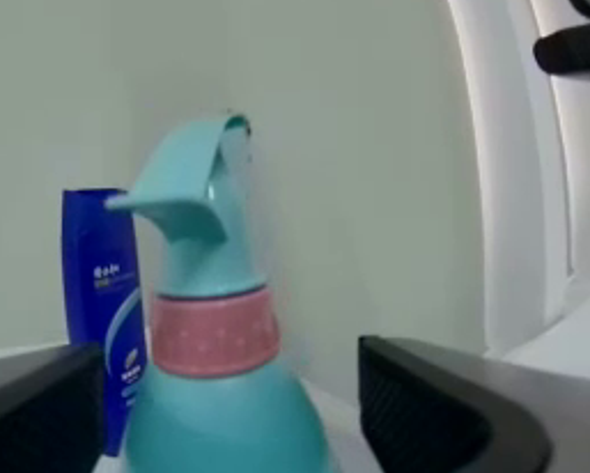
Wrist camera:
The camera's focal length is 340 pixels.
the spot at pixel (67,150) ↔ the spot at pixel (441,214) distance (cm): 71.5
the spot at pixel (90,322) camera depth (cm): 18.0
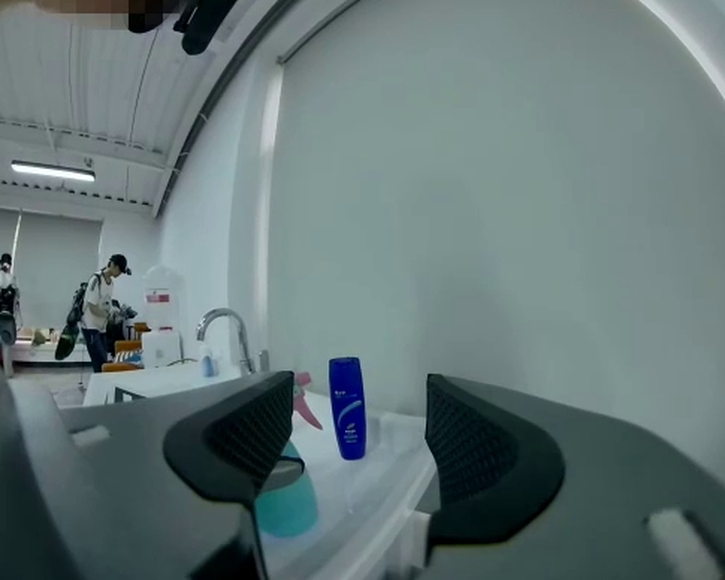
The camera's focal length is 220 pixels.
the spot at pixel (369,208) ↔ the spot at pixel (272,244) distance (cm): 48.5
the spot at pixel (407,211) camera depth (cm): 51.1
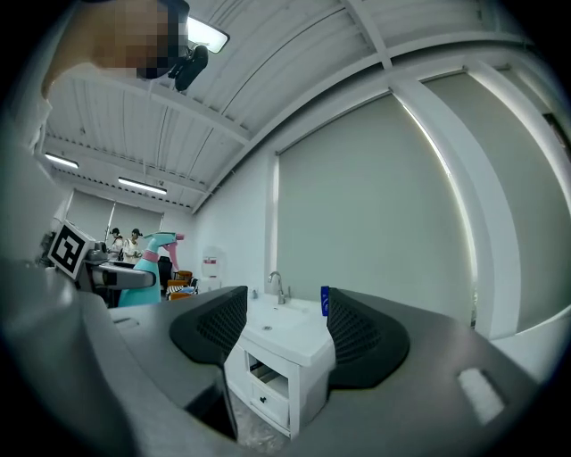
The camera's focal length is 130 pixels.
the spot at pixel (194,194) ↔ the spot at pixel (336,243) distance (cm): 392.1
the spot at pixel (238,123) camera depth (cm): 151.6
